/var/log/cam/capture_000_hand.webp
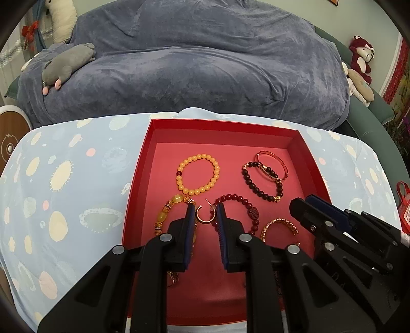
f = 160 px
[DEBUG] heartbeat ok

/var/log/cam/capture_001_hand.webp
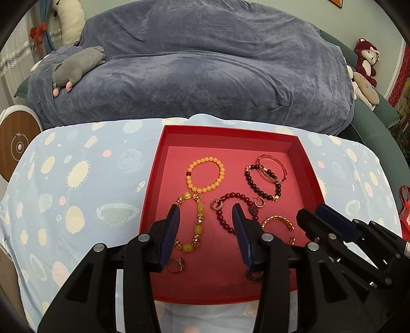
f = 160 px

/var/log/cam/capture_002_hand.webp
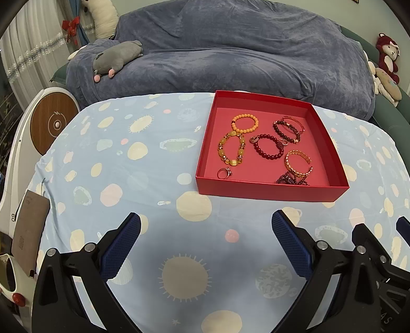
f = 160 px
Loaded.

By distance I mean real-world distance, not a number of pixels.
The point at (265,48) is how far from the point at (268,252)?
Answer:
47.5 inches
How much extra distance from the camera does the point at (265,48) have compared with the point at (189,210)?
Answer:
24.4 inches
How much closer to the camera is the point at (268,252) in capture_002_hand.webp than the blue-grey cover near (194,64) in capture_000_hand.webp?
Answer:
16.5 inches
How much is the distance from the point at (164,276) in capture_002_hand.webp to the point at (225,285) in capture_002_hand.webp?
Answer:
3.2 inches
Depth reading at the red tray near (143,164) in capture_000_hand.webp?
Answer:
7.2 inches
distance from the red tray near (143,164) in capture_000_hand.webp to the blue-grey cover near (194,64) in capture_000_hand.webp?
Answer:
24.4 inches
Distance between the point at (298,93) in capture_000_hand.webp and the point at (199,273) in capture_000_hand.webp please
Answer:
34.1 inches
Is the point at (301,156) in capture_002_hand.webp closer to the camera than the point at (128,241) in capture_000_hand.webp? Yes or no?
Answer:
No
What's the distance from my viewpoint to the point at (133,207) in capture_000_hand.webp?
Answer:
5.8 inches
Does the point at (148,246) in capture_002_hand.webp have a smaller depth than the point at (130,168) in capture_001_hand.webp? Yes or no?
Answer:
Yes
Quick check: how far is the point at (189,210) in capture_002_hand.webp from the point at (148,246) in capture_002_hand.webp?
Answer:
3.2 inches
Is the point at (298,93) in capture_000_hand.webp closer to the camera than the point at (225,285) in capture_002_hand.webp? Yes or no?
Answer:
No
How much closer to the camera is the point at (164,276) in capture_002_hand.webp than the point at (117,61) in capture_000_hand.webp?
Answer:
18.4 inches
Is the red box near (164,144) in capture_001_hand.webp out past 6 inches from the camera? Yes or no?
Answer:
Yes
